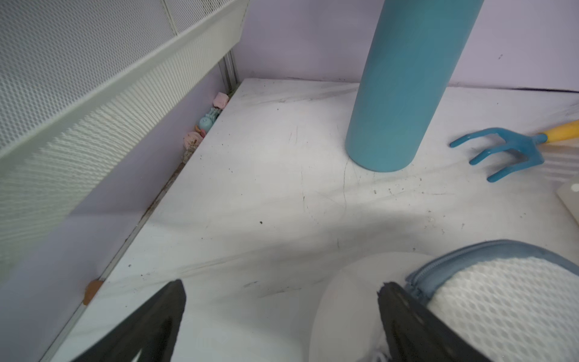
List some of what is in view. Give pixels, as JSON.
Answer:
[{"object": "grey-rimmed laundry bag", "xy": [501, 300]}]

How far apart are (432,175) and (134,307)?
0.397 meters

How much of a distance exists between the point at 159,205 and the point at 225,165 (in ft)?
0.363

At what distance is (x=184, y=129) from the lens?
0.393 metres

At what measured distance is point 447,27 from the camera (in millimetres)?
170

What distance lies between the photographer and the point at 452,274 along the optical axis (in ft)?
0.286

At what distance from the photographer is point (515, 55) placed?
36.0cm

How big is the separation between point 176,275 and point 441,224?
12.36 inches

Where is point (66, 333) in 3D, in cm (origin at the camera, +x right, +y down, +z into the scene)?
(-23.9, 15.9, 22.2)

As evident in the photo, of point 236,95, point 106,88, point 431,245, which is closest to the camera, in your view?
point 106,88

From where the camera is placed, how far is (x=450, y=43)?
7.04 inches

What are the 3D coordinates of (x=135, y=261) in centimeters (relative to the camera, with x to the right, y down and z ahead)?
(-18.2, 9.5, 24.7)

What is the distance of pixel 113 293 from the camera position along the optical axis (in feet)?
0.745

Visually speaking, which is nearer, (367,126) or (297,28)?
(367,126)

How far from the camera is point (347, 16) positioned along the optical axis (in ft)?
1.243

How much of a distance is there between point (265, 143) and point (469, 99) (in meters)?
0.391

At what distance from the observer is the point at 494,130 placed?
298 millimetres
